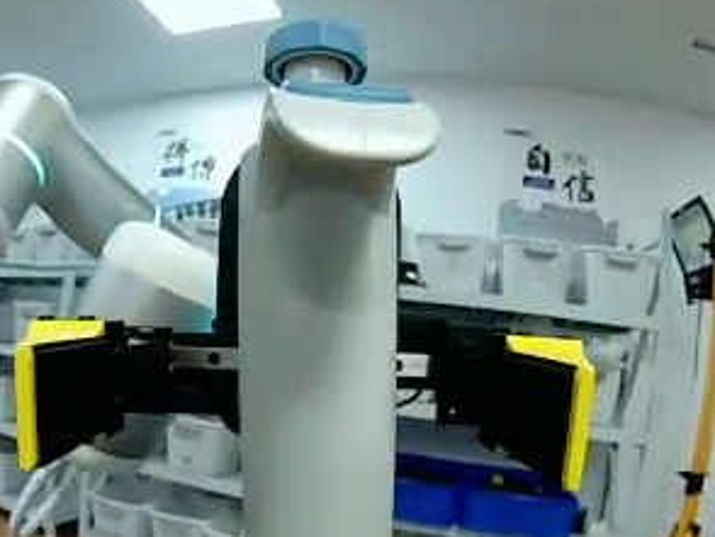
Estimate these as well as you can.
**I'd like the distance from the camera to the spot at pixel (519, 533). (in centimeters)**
152.7 cm

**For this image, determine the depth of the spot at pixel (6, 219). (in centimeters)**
39.9 cm

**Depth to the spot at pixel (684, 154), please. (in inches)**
90.1 in

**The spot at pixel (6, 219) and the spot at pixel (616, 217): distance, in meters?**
2.470 m

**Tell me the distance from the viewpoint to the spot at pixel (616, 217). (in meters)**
2.285 m

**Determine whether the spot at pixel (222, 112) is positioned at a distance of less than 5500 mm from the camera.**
yep

